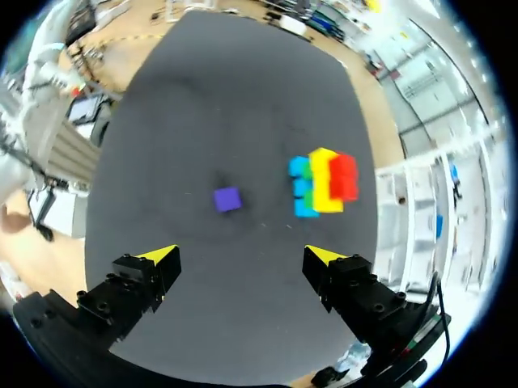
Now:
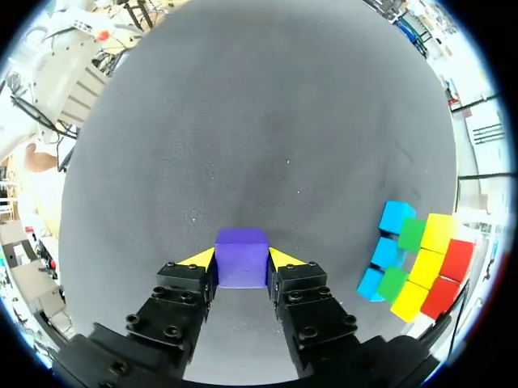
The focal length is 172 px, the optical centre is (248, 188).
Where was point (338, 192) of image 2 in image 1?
[258, 164]
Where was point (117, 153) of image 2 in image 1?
[135, 173]
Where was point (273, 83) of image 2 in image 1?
[212, 119]
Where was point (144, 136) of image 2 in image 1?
[151, 160]
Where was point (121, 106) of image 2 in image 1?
[127, 145]
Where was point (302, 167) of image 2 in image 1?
[235, 157]
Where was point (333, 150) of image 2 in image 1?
[249, 144]
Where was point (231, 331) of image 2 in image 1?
[231, 264]
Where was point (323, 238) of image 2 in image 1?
[258, 188]
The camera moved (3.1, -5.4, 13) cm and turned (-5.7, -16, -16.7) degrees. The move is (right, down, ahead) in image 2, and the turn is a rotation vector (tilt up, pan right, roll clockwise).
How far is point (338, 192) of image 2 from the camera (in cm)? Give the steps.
Match in image 1: (258, 164)
Lens distortion: too large to triangulate
Estimated depth: about 13.3 cm
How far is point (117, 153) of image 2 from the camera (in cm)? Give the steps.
Match in image 1: (135, 173)
Lens distortion: too large to triangulate
Estimated depth: about 12.3 cm
